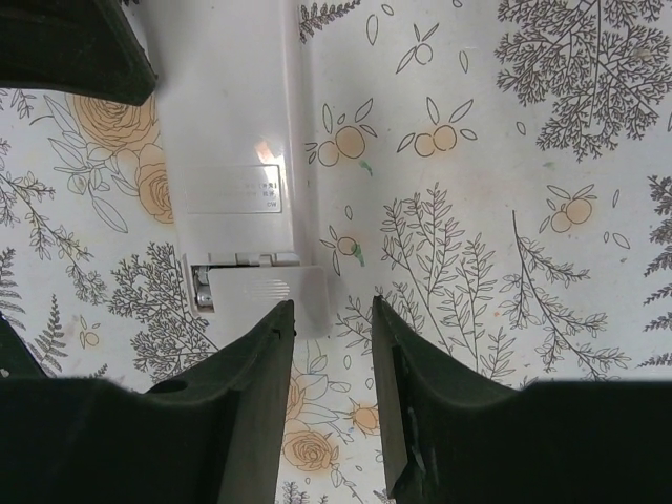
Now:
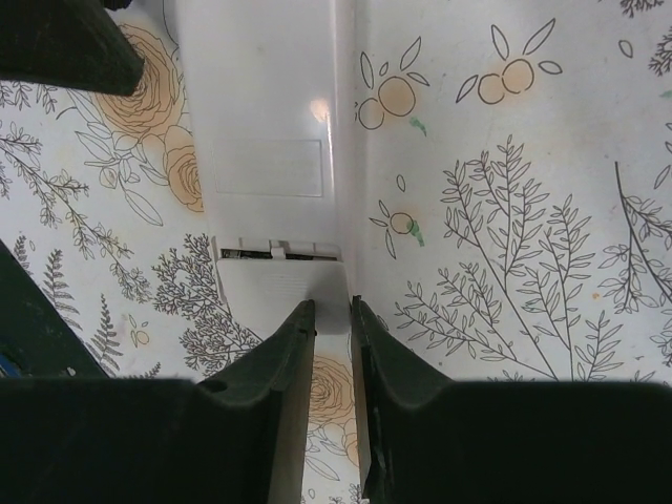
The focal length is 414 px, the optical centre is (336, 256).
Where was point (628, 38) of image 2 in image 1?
[522, 121]
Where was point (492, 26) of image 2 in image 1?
[428, 98]
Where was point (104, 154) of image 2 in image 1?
[76, 162]
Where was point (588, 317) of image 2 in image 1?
[490, 331]
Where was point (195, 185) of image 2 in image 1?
[165, 198]
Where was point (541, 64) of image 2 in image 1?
[462, 131]
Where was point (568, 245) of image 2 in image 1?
[477, 272]
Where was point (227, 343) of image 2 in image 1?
[178, 347]
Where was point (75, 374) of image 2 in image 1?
[8, 375]
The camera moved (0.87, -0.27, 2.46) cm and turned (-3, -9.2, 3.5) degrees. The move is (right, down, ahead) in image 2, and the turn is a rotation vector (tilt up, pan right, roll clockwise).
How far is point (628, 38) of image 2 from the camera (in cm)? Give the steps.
In image 1: (522, 121)
Lens distortion: small
With the camera's turn undone = (522, 121) rotated by (3, 9.2, -3.5) degrees = (603, 68)
Shift in y = 68 - 38 = 30 px
Pixels from centre = 68 - 256 = -188 px
Depth = (focal length × move down - pixels from centre × move ahead) / shift = (414 × (-0.27) - (-188) × 2.46) / 30 = (-111.78 - (-462.48)) / 30 = 350.7 / 30 = 11.7 cm
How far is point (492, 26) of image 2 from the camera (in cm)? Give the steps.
In image 1: (428, 98)
Lens distortion: small
With the camera's turn undone = (428, 98) rotated by (3, 9.2, -3.5) degrees = (492, 56)
Shift in y = 56 - 26 = 30 px
Pixels from centre = 56 - 256 = -200 px
Depth = (focal length × move down - pixels from centre × move ahead) / shift = (414 × (-0.27) - (-200) × 2.46) / 30 = (-111.78 - (-492)) / 30 = 380.22 / 30 = 12.7 cm
